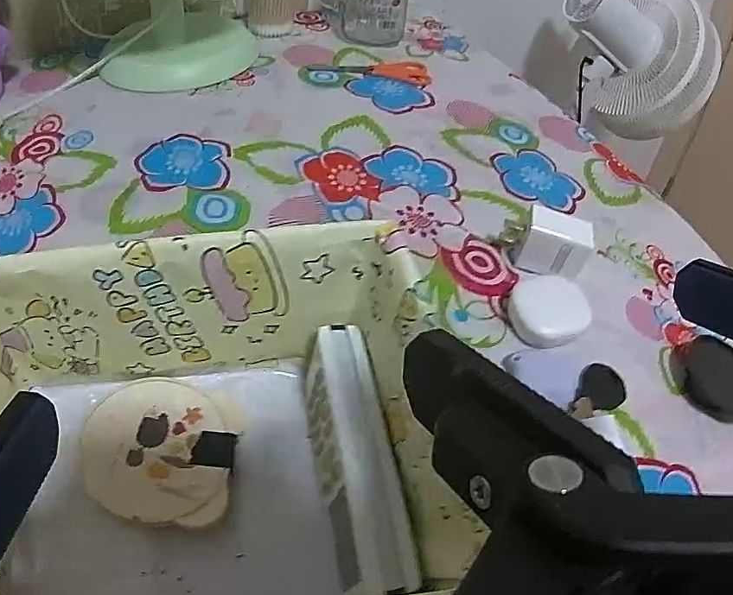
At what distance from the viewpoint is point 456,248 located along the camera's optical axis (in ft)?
1.17

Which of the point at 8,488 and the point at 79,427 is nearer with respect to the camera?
the point at 8,488

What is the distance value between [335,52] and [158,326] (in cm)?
42.8

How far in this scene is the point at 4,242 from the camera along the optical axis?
0.30m

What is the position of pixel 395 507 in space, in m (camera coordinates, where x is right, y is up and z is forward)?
(0.013, -0.078, 0.188)

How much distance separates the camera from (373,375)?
0.23 m

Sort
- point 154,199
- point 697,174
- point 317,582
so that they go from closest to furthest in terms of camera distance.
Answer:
point 317,582 → point 154,199 → point 697,174

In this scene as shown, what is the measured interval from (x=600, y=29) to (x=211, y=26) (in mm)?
573

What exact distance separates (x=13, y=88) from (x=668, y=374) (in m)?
0.64

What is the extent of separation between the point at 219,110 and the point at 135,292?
29.0 centimetres

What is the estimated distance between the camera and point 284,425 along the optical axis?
24.7 centimetres

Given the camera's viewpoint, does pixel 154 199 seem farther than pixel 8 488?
Yes

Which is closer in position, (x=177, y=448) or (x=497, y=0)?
(x=177, y=448)

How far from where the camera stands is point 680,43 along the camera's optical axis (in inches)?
26.11

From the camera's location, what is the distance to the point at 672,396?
0.30m

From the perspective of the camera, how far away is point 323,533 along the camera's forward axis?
0.22 metres

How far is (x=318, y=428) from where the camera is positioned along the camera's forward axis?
0.23m

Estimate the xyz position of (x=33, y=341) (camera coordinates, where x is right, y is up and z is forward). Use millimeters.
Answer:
(-148, -23, 205)

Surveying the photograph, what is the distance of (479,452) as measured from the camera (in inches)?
2.79

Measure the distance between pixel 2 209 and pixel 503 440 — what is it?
1.285ft

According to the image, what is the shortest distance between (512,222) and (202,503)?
285mm

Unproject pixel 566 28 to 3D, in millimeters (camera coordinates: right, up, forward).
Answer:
(399, 488, 862)

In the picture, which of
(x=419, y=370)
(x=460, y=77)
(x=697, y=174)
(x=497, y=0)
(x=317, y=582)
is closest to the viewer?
(x=419, y=370)
